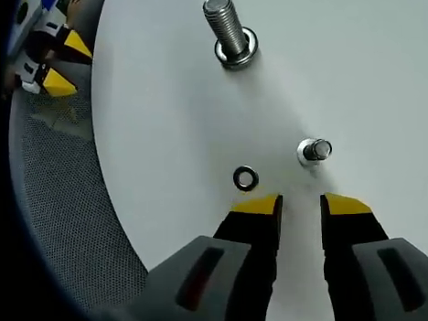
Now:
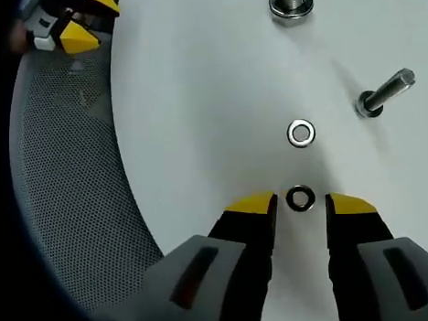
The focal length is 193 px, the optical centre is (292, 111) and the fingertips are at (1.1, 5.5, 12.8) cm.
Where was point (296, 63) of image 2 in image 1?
[245, 106]
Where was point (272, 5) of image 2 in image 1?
[217, 52]
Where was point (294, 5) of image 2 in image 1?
[238, 49]
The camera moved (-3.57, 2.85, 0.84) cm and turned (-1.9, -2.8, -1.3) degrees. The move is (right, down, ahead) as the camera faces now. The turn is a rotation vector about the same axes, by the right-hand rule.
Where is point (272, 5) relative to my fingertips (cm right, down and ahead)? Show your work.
Match in image 1: (217, 52)
Lens distortion: too large to triangulate
Estimated depth ≈ 13.8 cm
Right of the camera ≈ -1.6 cm
Down from the camera ≈ -8.5 cm
Offset = (right, down, depth) - fingertips = (-1.6, -8.5, 13.8) - (1.1, 5.5, 12.8) = (-2.7, -14.0, 1.0) cm
Would the fingertips close on that exact spot? no
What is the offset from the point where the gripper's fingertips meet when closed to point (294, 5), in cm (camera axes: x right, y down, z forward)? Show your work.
Match in image 1: (238, 49)
Lens distortion: too large to triangulate
Estimated depth ≈ 13.3 cm
Right of the camera ≈ 0.2 cm
Down from the camera ≈ -8.2 cm
Offset = (right, down, depth) - fingertips = (0.2, -8.2, 13.3) - (1.1, 5.5, 12.8) = (-0.9, -13.7, 0.5) cm
Would the fingertips close on that exact spot? no
